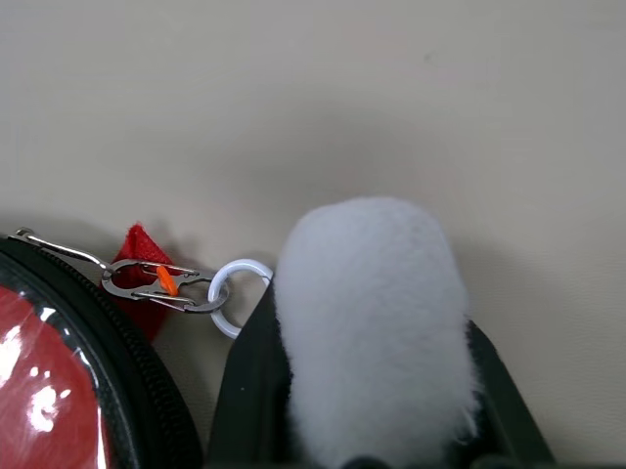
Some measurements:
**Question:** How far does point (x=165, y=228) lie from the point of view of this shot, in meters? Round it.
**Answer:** Close to 0.14 meters.

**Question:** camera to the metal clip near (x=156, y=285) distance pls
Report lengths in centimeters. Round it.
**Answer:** The camera is 12 centimeters from the metal clip near (x=156, y=285).

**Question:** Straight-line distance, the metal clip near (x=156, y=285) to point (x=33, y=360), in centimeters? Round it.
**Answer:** roughly 4 centimeters

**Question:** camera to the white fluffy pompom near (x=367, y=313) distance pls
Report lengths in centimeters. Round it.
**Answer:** The camera is 6 centimeters from the white fluffy pompom near (x=367, y=313).

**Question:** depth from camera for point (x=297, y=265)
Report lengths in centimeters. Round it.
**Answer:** I'd estimate 7 centimeters.

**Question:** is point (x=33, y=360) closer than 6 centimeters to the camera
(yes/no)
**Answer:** no

